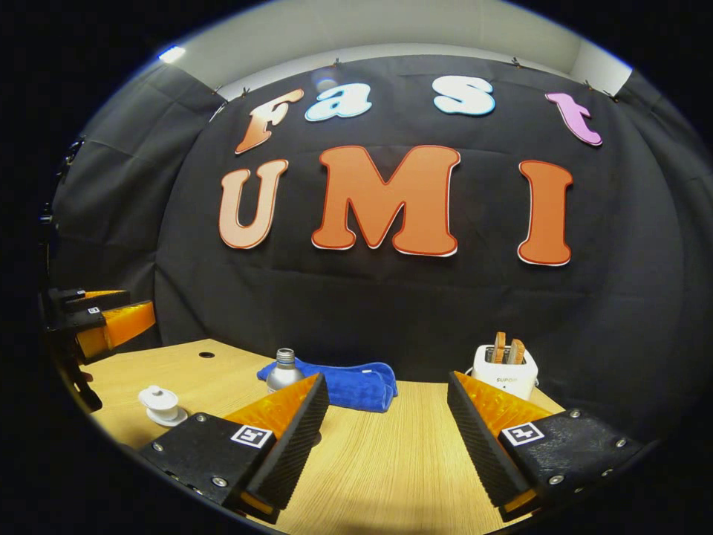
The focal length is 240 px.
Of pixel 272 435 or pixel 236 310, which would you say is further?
pixel 236 310

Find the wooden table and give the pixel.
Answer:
(382, 460)

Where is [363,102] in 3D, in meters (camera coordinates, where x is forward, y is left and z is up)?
(0.629, -0.002, 0.630)

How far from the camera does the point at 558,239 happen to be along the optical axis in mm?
433

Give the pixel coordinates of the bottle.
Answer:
(282, 372)

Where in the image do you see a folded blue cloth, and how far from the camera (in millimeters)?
(345,383), 515 millimeters

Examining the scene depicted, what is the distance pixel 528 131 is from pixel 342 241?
2.177 feet

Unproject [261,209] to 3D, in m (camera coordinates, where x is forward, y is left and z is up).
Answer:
(0.685, 0.297, 0.201)

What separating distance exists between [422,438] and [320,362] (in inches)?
15.66

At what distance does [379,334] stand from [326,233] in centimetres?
32.7

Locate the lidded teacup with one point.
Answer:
(161, 404)

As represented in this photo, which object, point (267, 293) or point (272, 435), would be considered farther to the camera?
point (267, 293)

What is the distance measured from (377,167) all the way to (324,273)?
348 mm

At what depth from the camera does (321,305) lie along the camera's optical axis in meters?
0.634

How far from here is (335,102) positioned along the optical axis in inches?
25.92

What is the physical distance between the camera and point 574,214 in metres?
0.414

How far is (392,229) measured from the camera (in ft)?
1.875

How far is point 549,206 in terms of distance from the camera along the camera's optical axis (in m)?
0.438

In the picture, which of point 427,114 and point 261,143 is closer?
point 427,114

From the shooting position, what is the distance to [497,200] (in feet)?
1.610

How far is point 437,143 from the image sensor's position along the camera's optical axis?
540 millimetres
